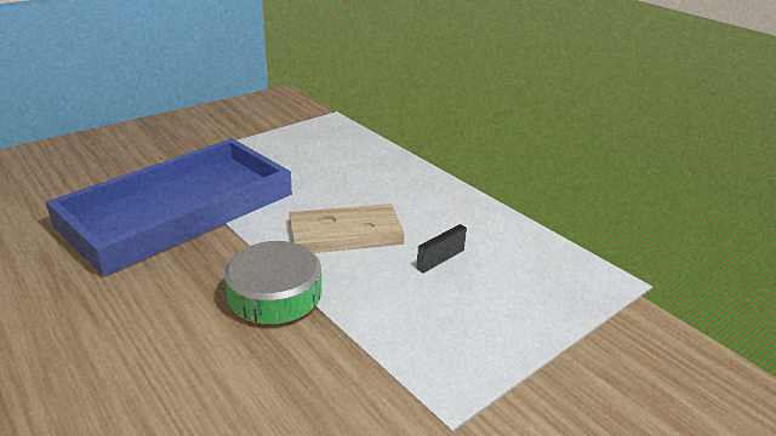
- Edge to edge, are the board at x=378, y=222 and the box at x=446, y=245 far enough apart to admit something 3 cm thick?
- Yes
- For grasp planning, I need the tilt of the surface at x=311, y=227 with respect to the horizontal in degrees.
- About 1°
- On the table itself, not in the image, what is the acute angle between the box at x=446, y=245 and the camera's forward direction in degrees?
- About 46°
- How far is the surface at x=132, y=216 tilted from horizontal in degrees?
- About 0°
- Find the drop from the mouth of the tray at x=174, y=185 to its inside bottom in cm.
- About 2 cm
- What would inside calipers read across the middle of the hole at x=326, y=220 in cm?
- About 2 cm
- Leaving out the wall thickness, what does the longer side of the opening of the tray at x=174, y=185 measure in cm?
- About 21 cm
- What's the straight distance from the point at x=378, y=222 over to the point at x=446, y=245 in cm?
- About 8 cm
